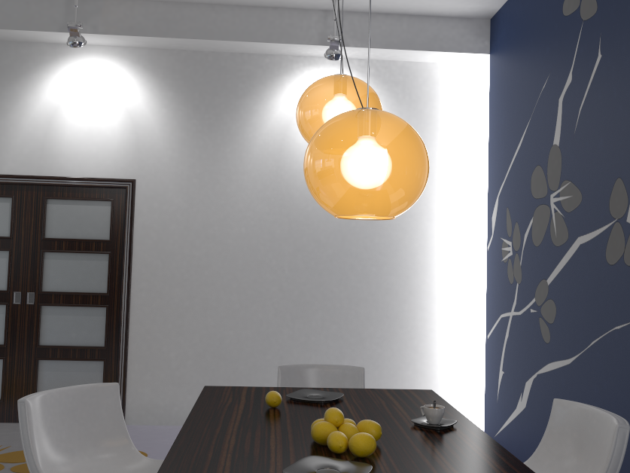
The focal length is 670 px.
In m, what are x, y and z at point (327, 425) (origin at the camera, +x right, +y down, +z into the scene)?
(0.04, 0.63, 2.24)

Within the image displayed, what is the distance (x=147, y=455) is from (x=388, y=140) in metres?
3.78

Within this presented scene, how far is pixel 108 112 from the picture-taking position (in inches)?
224

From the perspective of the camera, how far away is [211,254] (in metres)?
5.70

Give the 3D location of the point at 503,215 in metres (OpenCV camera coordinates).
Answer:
(1.46, -0.17, 5.18)

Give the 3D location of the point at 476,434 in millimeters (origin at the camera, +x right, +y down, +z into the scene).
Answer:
(594, 728, 2460)

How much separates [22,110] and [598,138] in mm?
4529

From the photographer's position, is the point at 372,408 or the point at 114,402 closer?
the point at 372,408

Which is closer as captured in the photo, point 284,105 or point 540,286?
point 540,286

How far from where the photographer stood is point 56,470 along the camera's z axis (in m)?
2.78

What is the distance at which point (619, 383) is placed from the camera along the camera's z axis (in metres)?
3.40

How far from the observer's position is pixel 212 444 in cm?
223

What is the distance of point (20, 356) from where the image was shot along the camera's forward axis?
18.3ft

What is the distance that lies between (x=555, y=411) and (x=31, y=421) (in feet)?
7.53

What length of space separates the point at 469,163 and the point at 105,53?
3.29 metres

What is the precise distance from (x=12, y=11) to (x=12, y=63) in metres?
0.46

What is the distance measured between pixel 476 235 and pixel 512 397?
154 centimetres

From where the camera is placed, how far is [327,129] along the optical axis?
1810mm

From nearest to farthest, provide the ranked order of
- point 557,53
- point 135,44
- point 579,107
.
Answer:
point 579,107 → point 557,53 → point 135,44

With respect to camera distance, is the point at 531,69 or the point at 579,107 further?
the point at 531,69

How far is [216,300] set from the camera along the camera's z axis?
569 centimetres

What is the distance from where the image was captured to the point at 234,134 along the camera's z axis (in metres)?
5.75

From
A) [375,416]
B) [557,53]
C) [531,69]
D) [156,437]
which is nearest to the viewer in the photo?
[375,416]
